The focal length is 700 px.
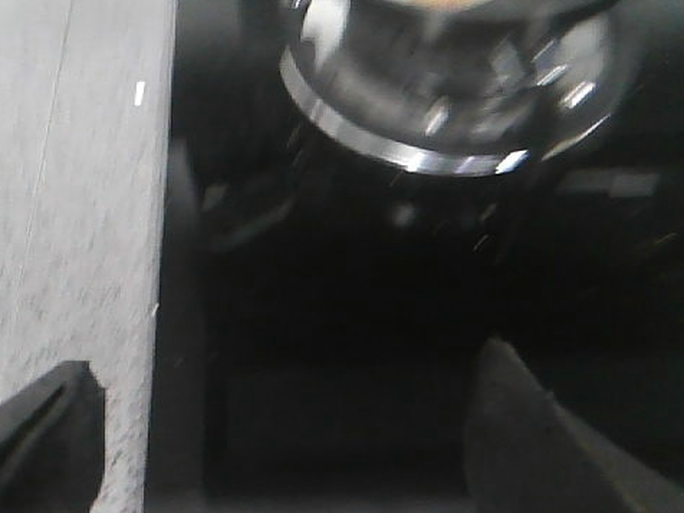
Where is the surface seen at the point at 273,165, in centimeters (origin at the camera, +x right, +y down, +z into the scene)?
(-3.3, -4.3, 33.5)

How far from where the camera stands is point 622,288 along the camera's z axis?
304mm

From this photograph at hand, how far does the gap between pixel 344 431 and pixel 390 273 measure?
72 millimetres

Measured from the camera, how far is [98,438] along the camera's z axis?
11.1 cm

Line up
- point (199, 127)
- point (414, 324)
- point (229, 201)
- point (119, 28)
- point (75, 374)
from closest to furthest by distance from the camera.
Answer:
point (75, 374) < point (414, 324) < point (229, 201) < point (199, 127) < point (119, 28)

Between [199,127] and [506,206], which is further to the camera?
[199,127]

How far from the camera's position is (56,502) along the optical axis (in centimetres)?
9.4

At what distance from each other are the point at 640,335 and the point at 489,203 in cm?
8.3

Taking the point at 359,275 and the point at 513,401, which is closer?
the point at 513,401

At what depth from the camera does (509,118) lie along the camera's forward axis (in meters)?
0.335

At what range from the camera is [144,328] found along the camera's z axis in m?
0.293

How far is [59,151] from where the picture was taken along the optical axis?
341mm

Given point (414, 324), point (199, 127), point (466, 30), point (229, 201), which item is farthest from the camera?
point (199, 127)

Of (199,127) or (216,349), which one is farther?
(199,127)

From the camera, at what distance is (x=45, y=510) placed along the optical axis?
3.57 inches

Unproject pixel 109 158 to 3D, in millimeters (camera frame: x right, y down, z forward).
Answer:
(-113, -48, 339)

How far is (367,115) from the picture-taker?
338 mm

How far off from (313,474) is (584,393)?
0.109 meters

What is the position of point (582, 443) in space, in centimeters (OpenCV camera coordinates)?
(3.0, 2.3, 8.9)

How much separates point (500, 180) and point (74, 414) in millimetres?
263

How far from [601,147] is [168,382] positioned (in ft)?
0.744

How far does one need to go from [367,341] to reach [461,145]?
0.345 ft

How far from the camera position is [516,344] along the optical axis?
289 mm
